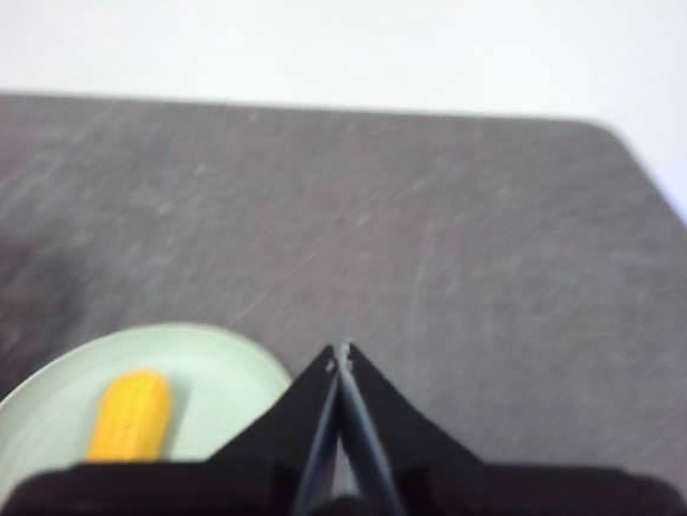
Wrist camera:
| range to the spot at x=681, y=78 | 0.748 meters |
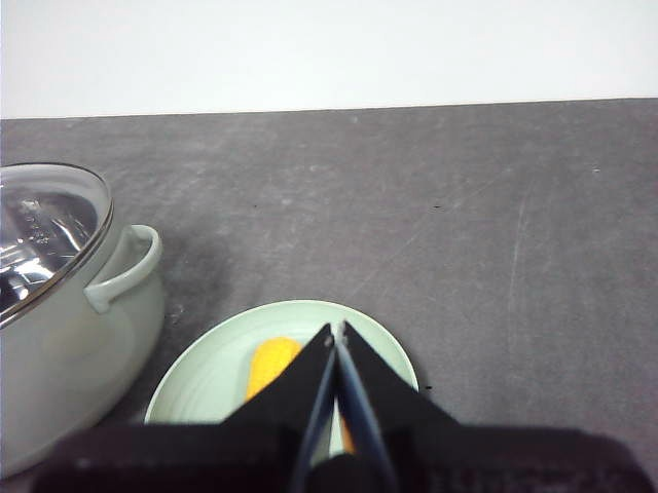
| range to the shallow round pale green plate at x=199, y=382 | 0.376 meters |
